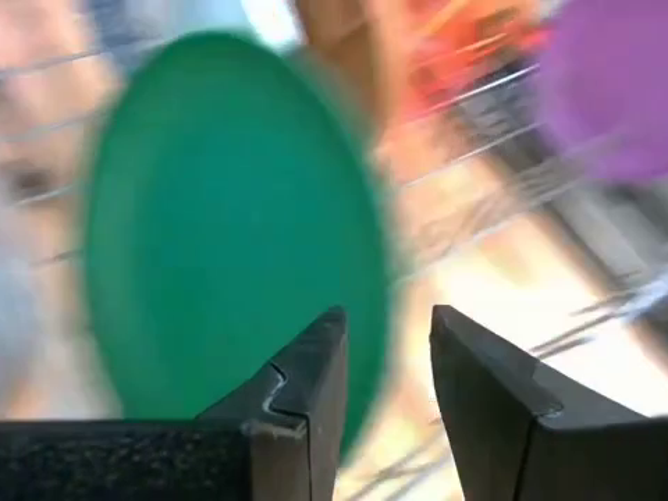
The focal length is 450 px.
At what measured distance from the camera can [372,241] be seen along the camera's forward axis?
19.5 cm

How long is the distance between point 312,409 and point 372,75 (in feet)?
0.907

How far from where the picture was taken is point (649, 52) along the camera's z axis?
0.388 meters

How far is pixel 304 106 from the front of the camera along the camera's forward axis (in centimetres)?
21.6

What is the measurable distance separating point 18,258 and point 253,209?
0.889 ft

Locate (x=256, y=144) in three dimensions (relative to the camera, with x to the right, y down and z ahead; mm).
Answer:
(-41, -57, 243)

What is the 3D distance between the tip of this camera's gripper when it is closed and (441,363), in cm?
1.7

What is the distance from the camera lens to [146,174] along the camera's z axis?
29.8cm

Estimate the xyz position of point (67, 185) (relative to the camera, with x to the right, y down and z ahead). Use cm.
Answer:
(-24.8, -6.0, 43.4)

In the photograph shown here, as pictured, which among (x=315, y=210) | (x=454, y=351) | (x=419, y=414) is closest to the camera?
(x=454, y=351)

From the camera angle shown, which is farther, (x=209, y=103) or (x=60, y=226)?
(x=60, y=226)

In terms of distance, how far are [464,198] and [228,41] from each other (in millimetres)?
293

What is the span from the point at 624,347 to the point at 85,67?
608 mm

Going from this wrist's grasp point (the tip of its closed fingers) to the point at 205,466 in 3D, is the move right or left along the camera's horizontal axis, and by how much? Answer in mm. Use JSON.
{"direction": "left", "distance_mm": 27}

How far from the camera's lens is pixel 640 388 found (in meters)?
0.368

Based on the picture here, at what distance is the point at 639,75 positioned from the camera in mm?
401

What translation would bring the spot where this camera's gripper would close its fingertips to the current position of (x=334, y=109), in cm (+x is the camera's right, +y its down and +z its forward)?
(-1.6, -7.9, 8.9)

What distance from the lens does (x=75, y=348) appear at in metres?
0.370

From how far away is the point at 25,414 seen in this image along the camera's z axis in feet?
1.138

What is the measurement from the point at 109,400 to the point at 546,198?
0.426 metres

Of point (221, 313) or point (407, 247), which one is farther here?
point (407, 247)

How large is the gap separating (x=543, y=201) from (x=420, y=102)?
169 millimetres

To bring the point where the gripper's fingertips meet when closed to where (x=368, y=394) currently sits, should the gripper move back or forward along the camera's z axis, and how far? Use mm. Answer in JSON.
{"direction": "forward", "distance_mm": 83}

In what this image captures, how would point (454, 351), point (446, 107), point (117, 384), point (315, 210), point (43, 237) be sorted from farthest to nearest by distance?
point (446, 107) → point (43, 237) → point (117, 384) → point (315, 210) → point (454, 351)

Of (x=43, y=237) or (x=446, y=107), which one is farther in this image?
(x=446, y=107)

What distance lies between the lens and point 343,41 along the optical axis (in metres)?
0.313

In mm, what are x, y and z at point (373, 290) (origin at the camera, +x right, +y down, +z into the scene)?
(17, 17, 195)
